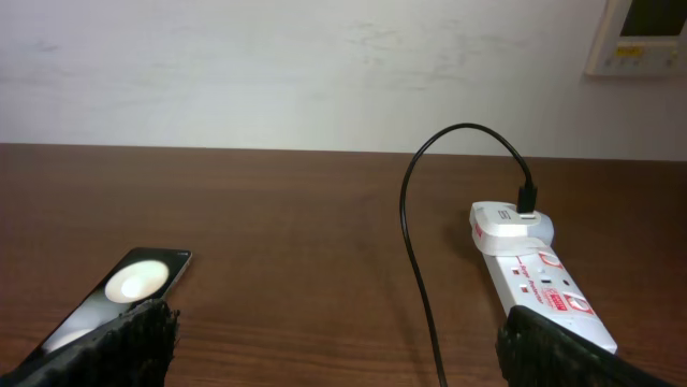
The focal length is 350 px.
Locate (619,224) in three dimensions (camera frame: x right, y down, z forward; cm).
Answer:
(34.8, 3.9, 42.9)

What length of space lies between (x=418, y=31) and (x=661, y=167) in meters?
0.460

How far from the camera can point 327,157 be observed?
0.603 metres

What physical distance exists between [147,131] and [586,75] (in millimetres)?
744

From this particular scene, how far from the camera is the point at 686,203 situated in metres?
0.471

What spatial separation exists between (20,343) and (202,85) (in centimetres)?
43.0

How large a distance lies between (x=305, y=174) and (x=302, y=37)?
213 mm

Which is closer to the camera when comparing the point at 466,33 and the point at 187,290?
the point at 187,290

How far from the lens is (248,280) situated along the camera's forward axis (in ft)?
1.133

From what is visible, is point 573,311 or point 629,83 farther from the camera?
point 629,83

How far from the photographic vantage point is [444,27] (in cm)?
51.8

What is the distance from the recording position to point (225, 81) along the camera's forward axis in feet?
1.902

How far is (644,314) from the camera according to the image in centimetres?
30.9

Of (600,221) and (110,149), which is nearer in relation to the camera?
(600,221)

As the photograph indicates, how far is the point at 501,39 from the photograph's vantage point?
1.706 feet

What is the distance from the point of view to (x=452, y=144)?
1.981 ft

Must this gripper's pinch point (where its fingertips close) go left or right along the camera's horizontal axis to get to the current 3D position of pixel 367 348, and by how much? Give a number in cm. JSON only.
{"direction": "right", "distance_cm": 2.2}

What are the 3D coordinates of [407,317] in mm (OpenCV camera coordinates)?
(59, 110, 305)

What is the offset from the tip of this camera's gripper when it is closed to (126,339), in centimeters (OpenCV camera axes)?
(-4.6, -0.3, -2.0)

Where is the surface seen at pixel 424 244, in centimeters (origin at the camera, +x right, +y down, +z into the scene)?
(9.5, 5.9, 39.4)

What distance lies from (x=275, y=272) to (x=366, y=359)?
0.431ft

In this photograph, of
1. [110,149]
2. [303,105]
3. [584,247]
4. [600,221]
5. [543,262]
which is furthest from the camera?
[110,149]

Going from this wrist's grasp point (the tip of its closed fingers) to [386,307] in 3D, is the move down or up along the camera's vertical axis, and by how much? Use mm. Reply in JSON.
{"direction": "down", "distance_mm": 69}

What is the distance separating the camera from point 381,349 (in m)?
0.278

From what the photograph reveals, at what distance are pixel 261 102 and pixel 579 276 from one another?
19.96 inches

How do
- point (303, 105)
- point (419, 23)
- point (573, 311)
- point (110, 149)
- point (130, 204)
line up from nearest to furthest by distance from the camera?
point (573, 311)
point (130, 204)
point (419, 23)
point (303, 105)
point (110, 149)

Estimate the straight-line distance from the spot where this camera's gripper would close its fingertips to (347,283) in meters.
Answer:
0.253
